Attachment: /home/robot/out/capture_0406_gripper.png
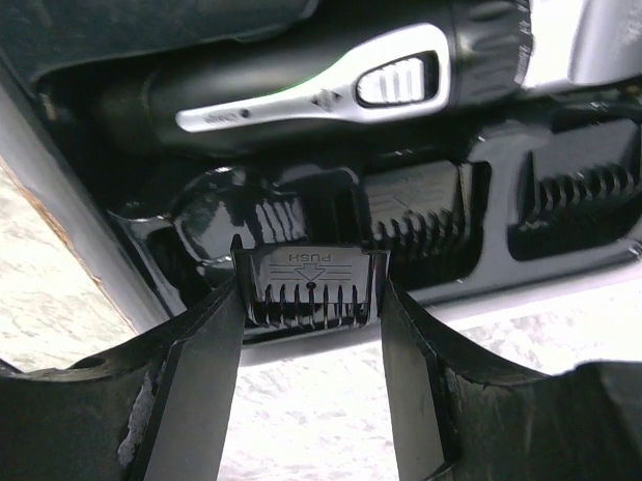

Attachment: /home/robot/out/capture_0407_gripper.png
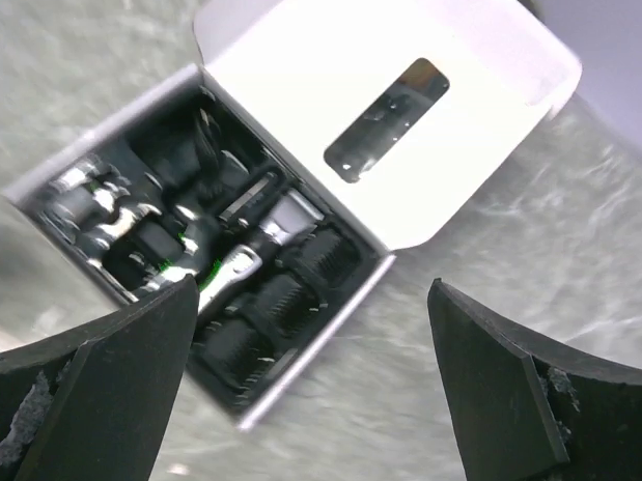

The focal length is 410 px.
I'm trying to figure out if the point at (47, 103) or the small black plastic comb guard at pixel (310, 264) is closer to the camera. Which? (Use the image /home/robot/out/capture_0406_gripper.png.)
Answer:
the point at (47, 103)
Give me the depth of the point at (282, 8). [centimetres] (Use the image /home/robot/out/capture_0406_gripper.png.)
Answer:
9.4cm
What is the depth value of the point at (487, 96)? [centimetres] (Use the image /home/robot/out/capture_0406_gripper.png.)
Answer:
11.6cm
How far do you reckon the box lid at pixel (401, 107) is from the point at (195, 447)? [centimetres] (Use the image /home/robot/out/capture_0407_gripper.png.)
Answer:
37.5cm
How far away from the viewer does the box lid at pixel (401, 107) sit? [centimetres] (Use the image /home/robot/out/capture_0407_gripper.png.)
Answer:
40.2cm
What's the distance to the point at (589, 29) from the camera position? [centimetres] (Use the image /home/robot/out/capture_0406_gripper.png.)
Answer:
11.0cm
